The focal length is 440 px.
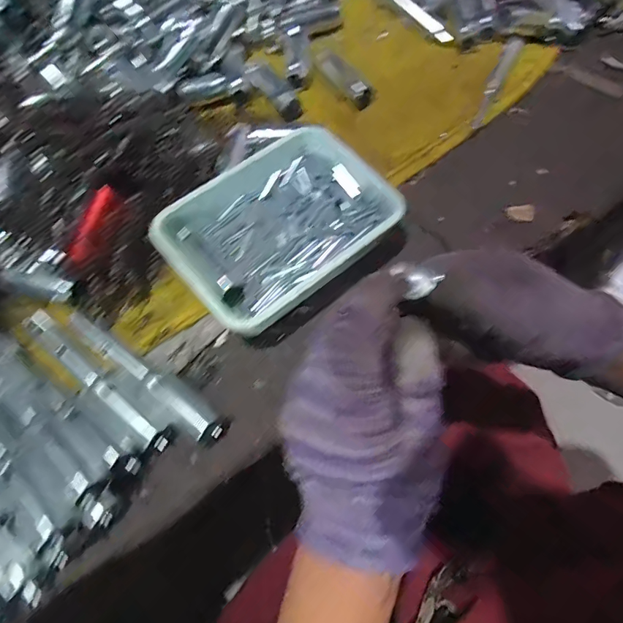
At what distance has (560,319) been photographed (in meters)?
0.23

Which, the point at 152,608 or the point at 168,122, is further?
the point at 152,608

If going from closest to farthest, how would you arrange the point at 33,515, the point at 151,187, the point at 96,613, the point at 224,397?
the point at 33,515 → the point at 224,397 → the point at 151,187 → the point at 96,613

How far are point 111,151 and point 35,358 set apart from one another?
0.18 meters

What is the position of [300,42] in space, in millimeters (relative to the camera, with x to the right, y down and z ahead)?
(-11, -282, 457)

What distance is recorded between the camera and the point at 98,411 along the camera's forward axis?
303mm

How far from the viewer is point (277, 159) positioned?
392mm

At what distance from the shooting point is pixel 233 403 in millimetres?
328

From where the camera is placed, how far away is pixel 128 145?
371mm

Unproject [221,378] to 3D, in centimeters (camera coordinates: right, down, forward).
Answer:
(-6.9, 5.1, 33.3)

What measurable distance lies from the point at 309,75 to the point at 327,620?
45.8cm

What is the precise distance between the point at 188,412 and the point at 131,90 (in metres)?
0.29

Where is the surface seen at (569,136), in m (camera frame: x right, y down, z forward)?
(0.279, -0.189, 0.470)

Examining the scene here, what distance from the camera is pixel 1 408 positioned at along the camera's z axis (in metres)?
0.29

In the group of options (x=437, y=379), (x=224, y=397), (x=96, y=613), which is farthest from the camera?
(x=96, y=613)

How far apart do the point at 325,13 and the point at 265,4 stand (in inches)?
2.63

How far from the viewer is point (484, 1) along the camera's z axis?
0.49 meters

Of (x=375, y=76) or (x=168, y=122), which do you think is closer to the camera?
(x=168, y=122)

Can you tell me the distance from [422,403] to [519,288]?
9.8 cm

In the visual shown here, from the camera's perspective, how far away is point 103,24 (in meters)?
0.41

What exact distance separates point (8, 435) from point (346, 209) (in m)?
0.29

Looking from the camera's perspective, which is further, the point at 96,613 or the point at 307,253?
the point at 96,613

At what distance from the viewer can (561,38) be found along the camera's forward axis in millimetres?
492
